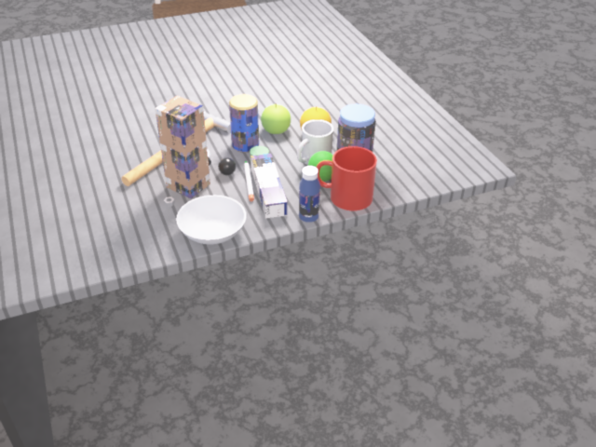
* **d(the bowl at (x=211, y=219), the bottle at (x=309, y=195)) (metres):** 0.21
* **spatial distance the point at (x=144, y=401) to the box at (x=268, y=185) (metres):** 0.94
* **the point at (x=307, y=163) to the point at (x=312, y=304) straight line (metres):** 0.89
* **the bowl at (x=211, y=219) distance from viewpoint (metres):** 1.37
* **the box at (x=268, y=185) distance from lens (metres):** 1.40
